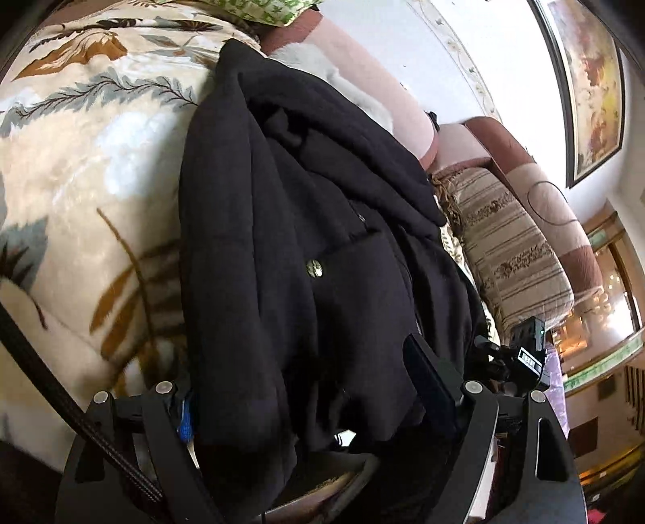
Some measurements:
Is the camera more than 200 cm away from the spot at pixel (491, 162)?
a) Yes
b) No
b) No
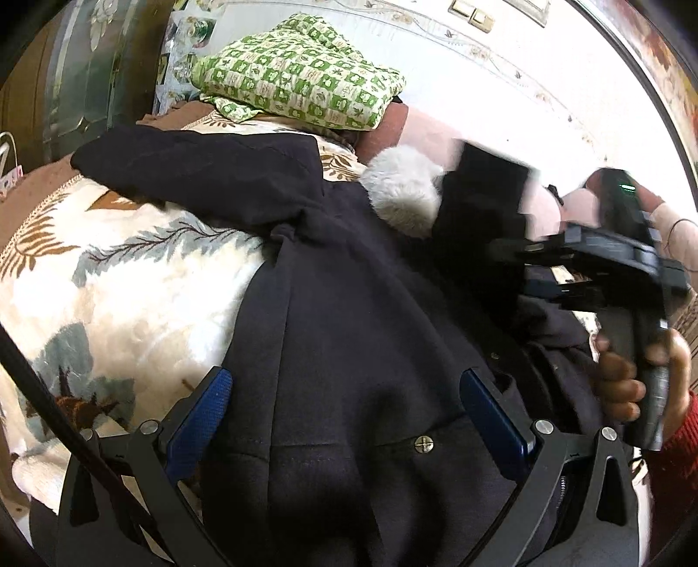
Is the camera more than 40 cm away from the spot at pixel (461, 217)?
a) No
b) Yes
a) No
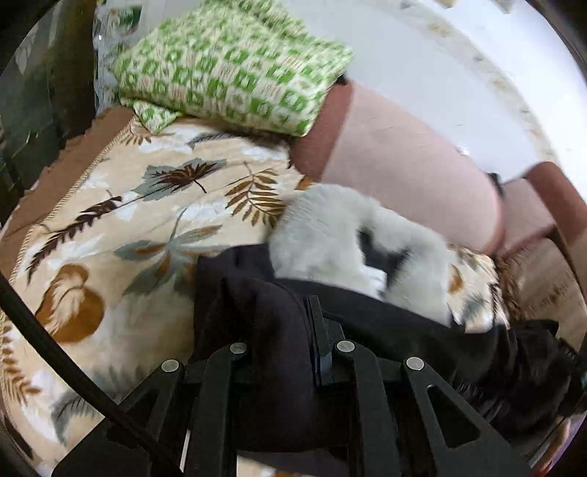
Is the camera more than 10 cm away from the spot at pixel (149, 219)?
a) Yes
b) No
a) Yes
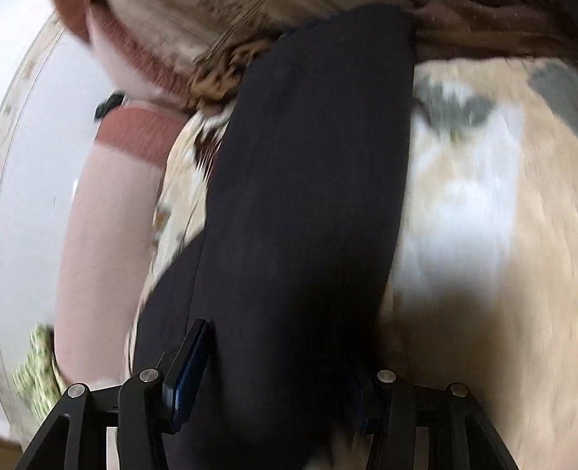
Is the camera more than 90 cm away from the spot at pixel (163, 159)?
a) No
b) Yes
a) No
